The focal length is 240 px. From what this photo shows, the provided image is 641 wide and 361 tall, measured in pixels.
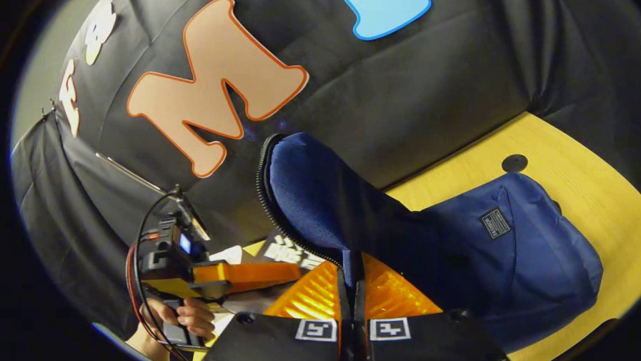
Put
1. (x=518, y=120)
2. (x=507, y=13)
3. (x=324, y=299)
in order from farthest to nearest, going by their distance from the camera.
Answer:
(x=518, y=120), (x=507, y=13), (x=324, y=299)

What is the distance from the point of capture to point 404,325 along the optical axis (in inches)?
2.53

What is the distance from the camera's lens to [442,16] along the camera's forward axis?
0.762ft

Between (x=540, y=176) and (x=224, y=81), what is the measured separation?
55.1 cm

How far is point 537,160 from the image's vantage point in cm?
24.8

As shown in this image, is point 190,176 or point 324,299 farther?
point 190,176

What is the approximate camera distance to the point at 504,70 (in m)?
0.27

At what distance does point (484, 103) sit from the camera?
32.4cm

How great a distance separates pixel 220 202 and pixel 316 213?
1.572 feet

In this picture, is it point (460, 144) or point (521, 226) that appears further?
point (460, 144)

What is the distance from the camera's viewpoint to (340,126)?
0.38m

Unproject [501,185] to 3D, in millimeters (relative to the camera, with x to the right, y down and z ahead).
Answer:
(246, 15, 243)

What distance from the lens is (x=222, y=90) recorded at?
34.6 cm

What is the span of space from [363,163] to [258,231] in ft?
1.21

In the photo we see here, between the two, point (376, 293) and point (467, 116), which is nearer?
point (376, 293)

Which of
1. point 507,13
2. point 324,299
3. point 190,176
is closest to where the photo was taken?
point 324,299

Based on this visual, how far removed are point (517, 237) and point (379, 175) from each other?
0.30 metres

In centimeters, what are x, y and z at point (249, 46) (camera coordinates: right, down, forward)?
(-12.5, -23.9, 30.0)

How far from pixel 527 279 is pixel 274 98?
0.46m

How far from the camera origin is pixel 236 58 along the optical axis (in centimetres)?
31.1

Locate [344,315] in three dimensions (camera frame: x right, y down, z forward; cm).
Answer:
(0.7, 6.6, 8.2)

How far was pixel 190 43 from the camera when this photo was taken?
295 millimetres

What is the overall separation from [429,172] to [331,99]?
25.3 centimetres
